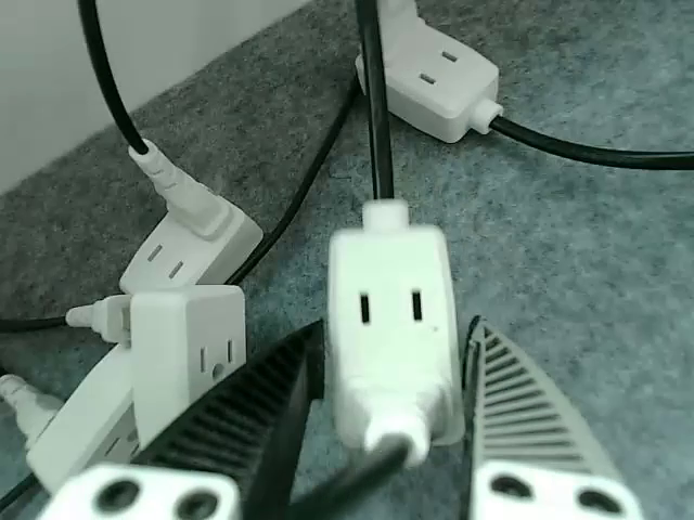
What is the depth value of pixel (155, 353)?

5.2 inches

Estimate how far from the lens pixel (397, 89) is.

6.7 inches

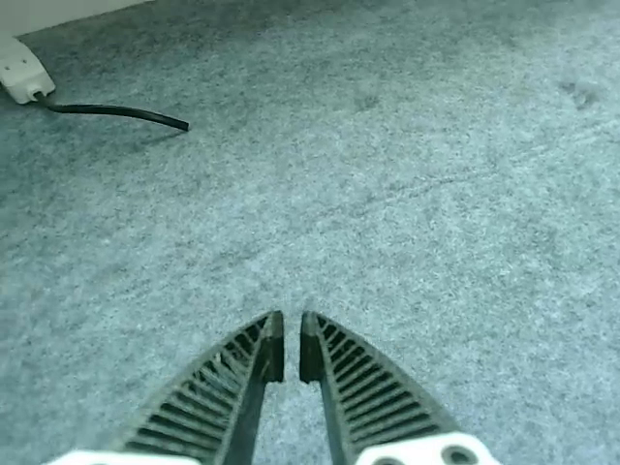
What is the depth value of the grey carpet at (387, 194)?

9.4 inches

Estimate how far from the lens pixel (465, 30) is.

13.1 inches

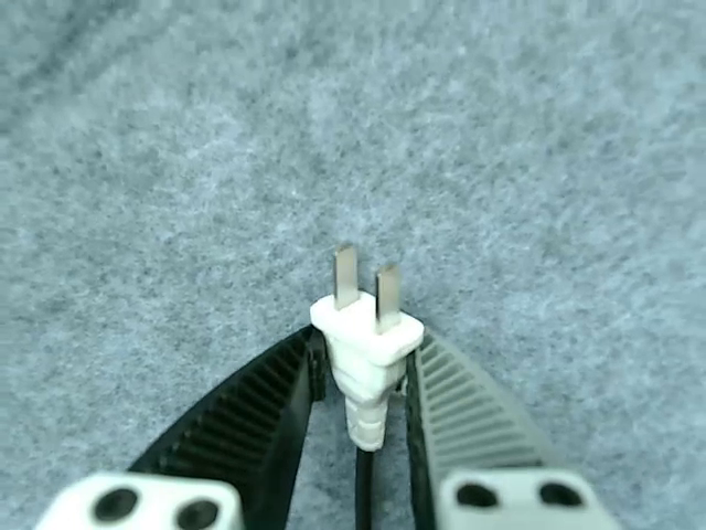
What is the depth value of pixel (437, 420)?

3.7 inches

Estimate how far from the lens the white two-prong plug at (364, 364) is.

4.5 inches

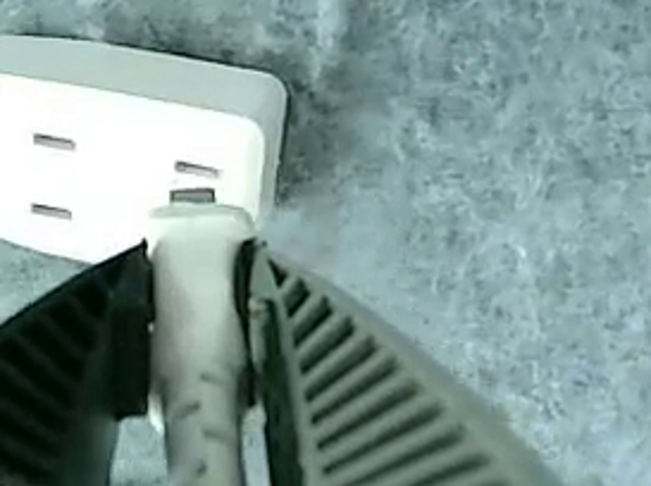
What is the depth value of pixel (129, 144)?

6.1 inches

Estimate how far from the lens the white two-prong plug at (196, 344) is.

5.0 inches

